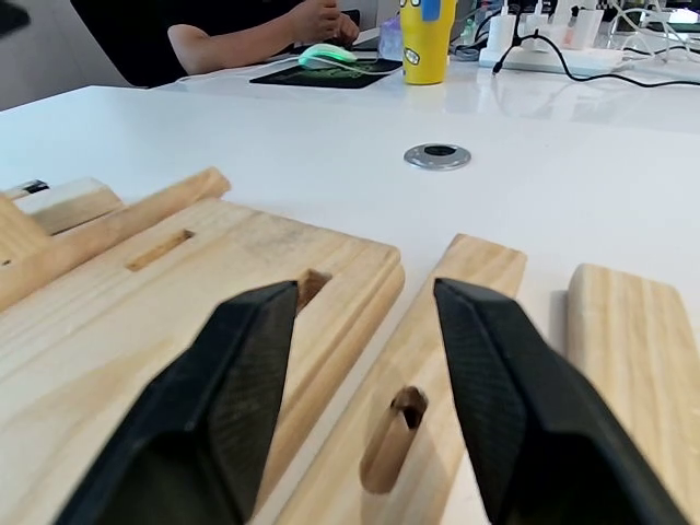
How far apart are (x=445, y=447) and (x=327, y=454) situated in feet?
0.111

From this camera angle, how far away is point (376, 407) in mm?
105

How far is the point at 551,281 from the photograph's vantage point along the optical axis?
173 millimetres

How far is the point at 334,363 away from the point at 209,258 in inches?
3.37

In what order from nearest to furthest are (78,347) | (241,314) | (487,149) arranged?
(241,314), (78,347), (487,149)

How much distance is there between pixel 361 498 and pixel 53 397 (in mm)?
105

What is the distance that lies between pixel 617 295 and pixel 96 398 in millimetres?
195

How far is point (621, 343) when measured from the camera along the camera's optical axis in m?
0.118

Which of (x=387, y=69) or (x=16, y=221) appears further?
(x=387, y=69)

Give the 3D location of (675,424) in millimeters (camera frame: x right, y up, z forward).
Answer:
(93, -42, 94)

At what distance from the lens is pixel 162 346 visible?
122 mm

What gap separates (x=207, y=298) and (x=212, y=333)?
3.17 inches

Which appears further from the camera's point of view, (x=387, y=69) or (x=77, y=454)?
(x=387, y=69)

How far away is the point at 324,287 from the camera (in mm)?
141

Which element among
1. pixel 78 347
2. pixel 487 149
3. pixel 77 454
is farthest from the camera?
pixel 487 149

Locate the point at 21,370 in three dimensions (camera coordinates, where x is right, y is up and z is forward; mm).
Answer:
(-120, -33, 118)

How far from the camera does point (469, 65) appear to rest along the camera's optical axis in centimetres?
64.3

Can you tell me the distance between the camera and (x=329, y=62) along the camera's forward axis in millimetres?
708

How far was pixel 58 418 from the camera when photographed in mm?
102

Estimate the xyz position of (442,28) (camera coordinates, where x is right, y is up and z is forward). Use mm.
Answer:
(131, 373, 496)

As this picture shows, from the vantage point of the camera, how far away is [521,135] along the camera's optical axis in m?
0.339

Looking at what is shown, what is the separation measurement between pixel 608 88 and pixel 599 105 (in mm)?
103

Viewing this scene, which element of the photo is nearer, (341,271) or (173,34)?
(341,271)
